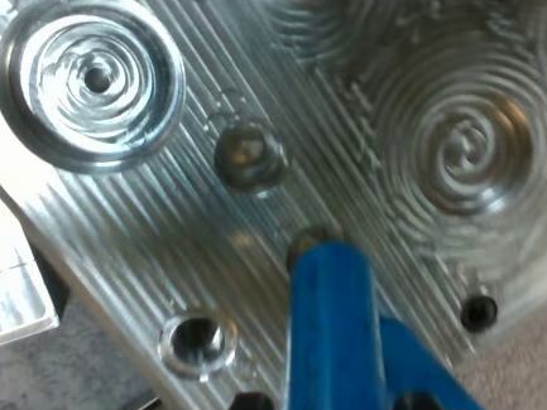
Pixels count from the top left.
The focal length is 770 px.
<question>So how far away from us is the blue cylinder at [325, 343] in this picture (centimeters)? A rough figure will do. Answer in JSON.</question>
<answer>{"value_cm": 12}</answer>
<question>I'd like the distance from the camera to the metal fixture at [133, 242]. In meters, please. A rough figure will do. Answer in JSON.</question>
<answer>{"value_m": 0.18}</answer>
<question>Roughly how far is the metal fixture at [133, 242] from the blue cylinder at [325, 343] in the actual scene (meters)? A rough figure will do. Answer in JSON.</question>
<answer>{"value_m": 0.08}</answer>
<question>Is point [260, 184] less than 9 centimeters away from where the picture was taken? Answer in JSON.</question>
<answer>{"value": false}</answer>
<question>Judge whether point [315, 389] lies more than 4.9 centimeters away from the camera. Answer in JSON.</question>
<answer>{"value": true}</answer>
